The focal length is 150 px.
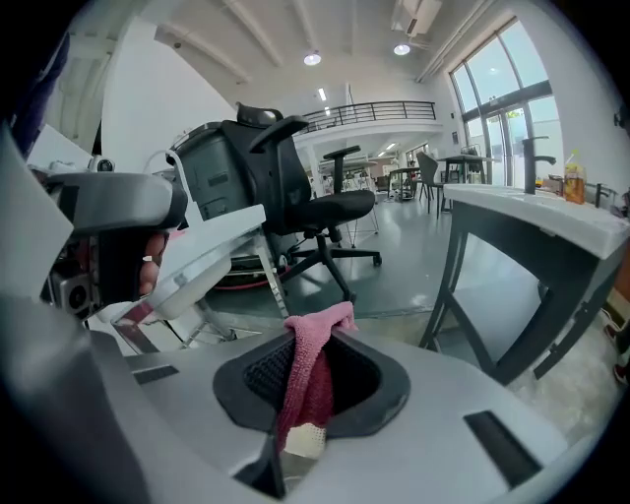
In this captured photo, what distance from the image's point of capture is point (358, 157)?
4874 mm

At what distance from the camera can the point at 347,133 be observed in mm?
4276

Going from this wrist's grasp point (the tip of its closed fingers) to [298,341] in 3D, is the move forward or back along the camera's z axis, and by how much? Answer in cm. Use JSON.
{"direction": "back", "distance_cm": 1.9}

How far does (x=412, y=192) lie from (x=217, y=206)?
3.83 metres

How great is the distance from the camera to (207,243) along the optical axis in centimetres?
25.5

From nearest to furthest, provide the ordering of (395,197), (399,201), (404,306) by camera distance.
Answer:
(404,306)
(399,201)
(395,197)

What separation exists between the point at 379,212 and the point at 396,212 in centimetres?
27.5

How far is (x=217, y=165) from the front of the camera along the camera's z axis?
642 millimetres

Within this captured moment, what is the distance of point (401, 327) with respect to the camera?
54.9 centimetres

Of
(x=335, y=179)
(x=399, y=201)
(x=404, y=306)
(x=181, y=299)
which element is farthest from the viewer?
(x=399, y=201)

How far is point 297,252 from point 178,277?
2.793 feet

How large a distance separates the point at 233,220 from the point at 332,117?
606.2 cm

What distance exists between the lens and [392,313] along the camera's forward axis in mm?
543

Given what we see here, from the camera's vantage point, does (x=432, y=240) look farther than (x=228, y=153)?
Yes

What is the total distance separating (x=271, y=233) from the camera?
2.960ft

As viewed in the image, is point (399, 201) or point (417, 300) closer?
point (417, 300)

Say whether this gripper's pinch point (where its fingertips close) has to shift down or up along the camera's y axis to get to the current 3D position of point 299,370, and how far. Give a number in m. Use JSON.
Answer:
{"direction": "down", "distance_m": 0.022}

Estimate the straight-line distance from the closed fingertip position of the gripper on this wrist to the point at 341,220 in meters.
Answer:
0.44

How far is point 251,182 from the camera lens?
0.76 meters

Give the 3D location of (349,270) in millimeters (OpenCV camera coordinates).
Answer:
(210, 102, 899)

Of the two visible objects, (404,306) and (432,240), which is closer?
(404,306)

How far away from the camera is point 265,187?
674mm

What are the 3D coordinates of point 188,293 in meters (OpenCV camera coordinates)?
(-0.283, 0.089, 0.265)

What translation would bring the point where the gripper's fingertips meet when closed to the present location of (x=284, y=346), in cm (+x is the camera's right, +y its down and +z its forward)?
(-1.2, 0.3, -2.6)

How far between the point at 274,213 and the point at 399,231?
1241 mm

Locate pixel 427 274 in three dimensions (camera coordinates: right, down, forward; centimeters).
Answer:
(60.4, 11.1, 69.0)

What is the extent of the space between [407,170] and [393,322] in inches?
129.67
